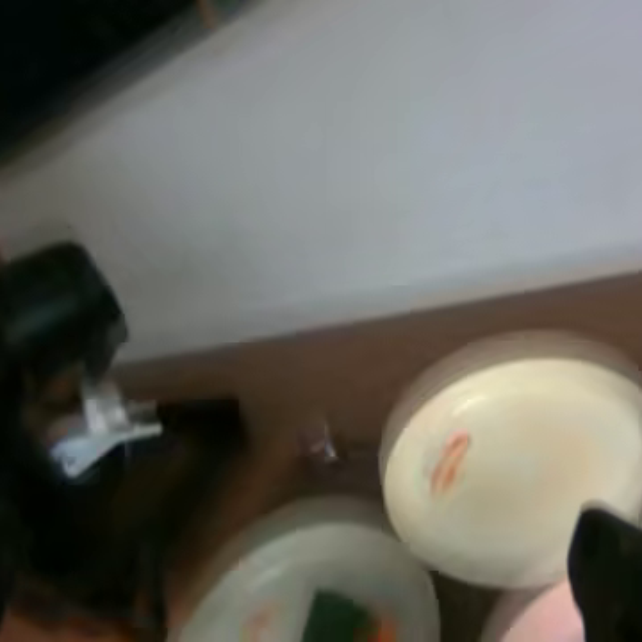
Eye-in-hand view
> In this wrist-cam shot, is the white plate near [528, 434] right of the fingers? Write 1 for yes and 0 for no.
1
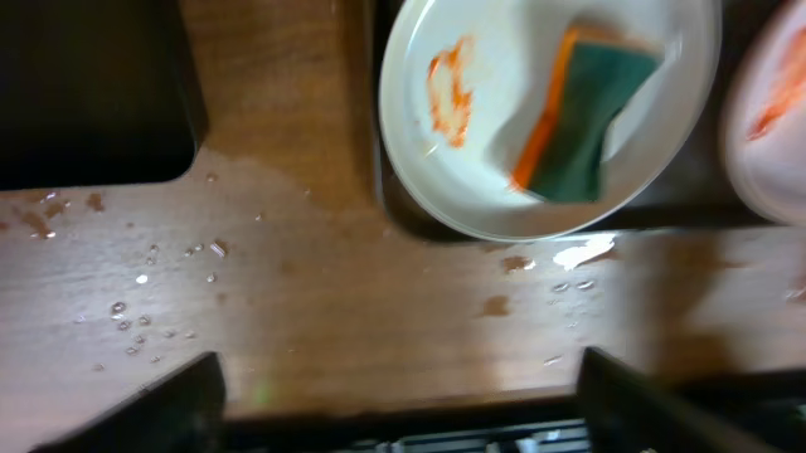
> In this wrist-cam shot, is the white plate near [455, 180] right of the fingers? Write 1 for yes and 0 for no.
1
